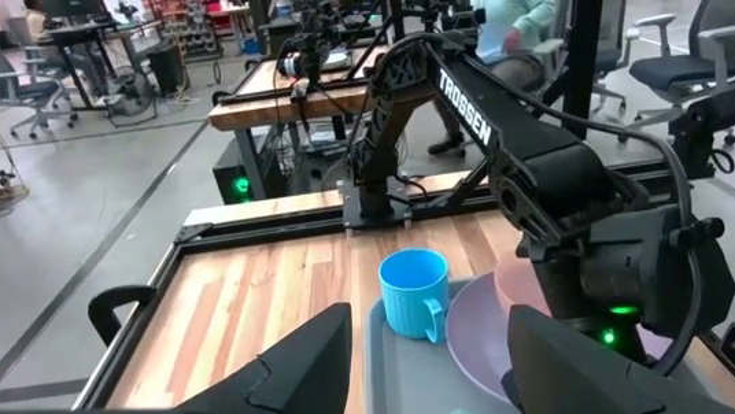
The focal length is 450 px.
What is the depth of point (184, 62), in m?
6.023
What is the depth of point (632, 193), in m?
0.328
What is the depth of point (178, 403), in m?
0.531
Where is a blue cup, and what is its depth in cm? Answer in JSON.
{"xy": [414, 291], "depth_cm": 51.6}
